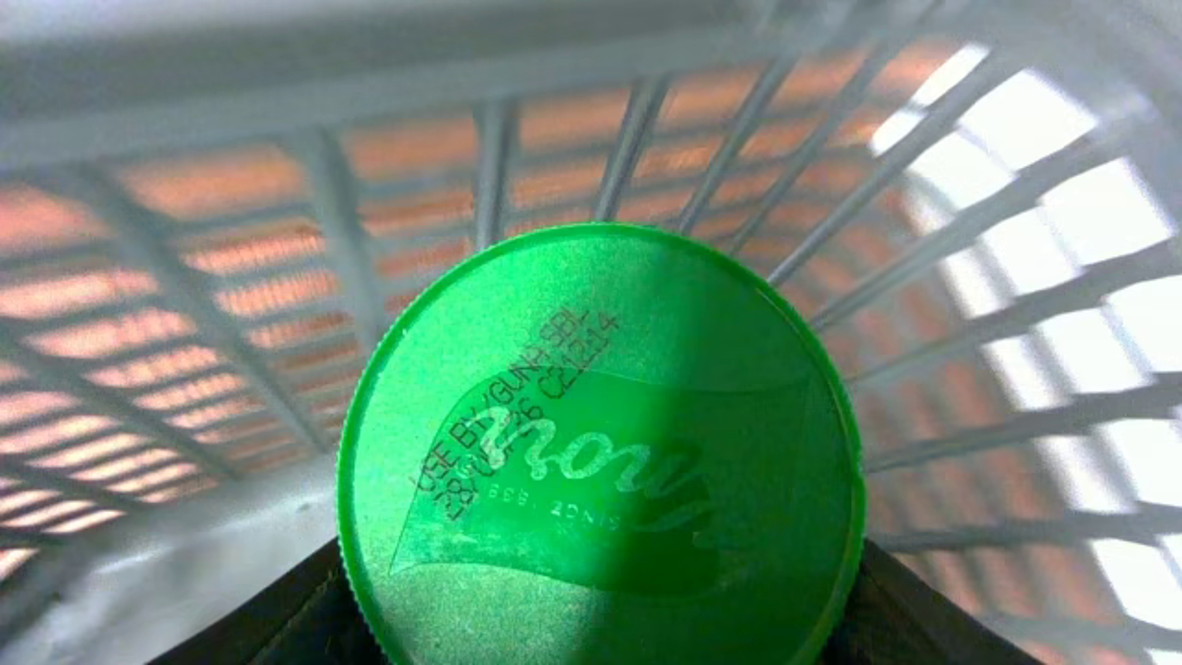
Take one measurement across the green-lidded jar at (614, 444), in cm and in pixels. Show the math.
Real span ≈ 6.4 cm
Endpoints: (342, 444), (857, 444)
Span in the image = 857 − 342 = 515 px
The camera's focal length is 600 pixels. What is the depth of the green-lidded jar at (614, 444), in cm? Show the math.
Distance from the camera = focal length × real span ÷ span in the image = 600 × 6.4 ÷ 515 = 7.5 cm
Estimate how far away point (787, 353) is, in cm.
7.7
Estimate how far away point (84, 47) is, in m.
0.080
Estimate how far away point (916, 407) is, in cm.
23.8
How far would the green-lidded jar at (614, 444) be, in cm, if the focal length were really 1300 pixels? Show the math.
Distance from the camera = focal length × real span ÷ span in the image = 1300 × 6.4 ÷ 515 = 16.2 cm
